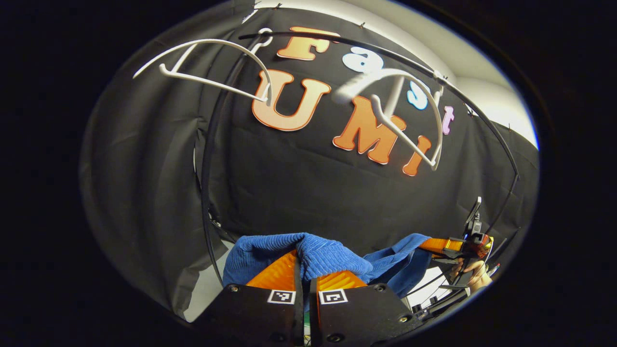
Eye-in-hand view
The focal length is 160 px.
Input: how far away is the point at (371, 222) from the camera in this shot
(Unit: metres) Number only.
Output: 0.871
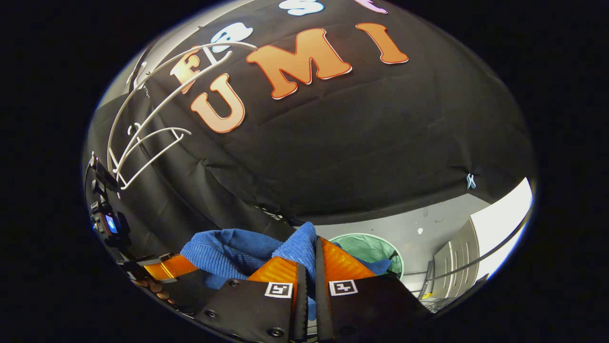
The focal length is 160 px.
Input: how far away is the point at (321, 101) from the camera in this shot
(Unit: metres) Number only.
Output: 0.567
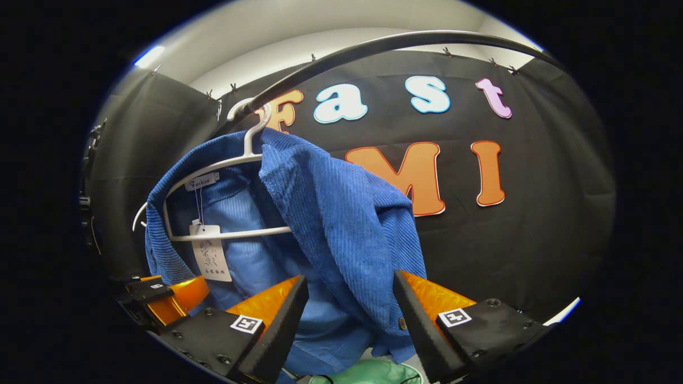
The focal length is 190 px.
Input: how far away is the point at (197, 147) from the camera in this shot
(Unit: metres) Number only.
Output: 0.161
